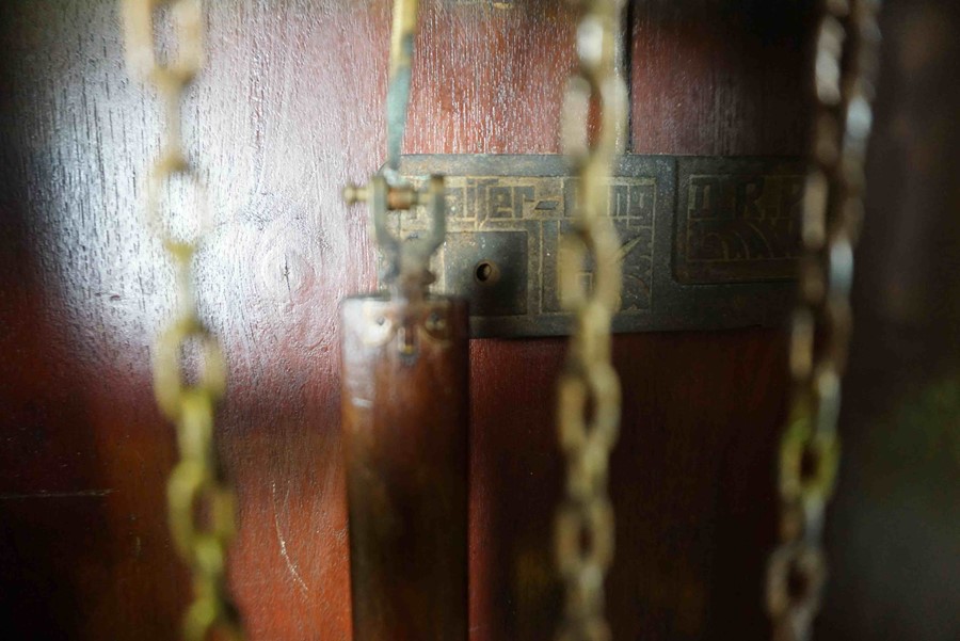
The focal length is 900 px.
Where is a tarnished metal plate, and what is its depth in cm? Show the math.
Pixel: (657, 222)
Edge pixels: (401, 231), (798, 244)
Apparent size = sqrt((798 - 401)^2 + (244 - 231)^2) = 397 px
Physical size: about 13.5 cm
Distance = focal length * physical size / apparent size = 900 * 13.5 / 397 = 30.6 cm
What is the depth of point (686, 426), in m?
0.327
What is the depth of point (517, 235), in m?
0.297
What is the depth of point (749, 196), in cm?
31.2
